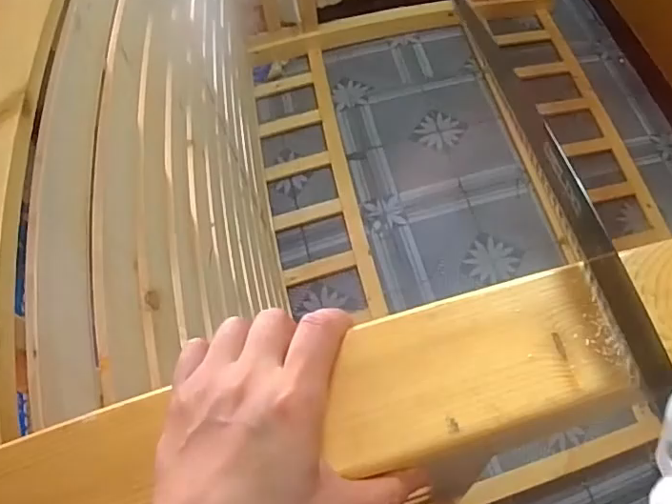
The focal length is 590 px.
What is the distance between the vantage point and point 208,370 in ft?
0.867

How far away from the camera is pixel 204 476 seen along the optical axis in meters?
0.225

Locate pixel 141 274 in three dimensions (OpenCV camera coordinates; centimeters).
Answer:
(-23.4, 1.9, 67.1)

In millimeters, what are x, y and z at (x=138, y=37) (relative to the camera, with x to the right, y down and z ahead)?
(-326, -322, 829)

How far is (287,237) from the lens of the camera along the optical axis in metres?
2.145

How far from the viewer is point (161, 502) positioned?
0.755 feet

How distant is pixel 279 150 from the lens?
91.08 inches

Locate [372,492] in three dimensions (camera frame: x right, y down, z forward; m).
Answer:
(0.012, 0.104, 0.244)

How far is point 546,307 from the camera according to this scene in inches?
10.67

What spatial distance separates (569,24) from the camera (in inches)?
95.40

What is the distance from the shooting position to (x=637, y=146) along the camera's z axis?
6.821 ft

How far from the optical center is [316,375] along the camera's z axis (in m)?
0.252
